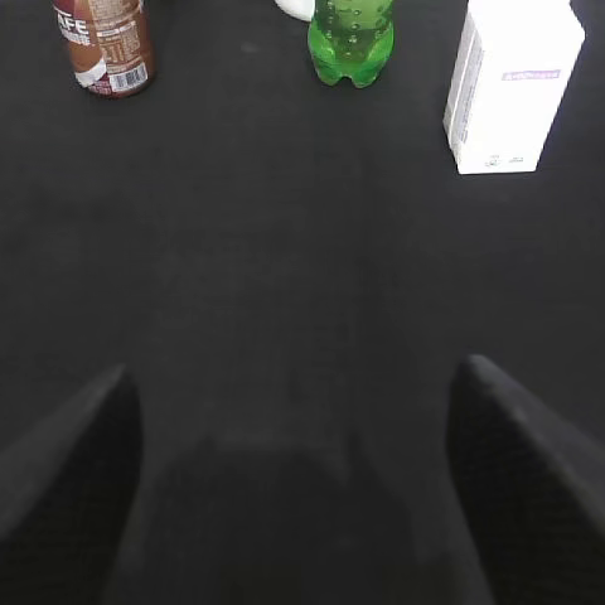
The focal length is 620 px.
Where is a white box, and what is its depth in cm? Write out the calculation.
Position in the image: (513, 83)
Opposite edges: (453, 73), (563, 97)
Span in the image = √((563 − 453)² + (97 − 73)²) = 113 px
Physical span ≈ 6.3 cm
Depth = focal length × physical span / span in the image = 620 × 6.3 / 113 = 34.6 cm
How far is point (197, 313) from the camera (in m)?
0.318
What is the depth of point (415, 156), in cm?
38.2
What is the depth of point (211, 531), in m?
0.255
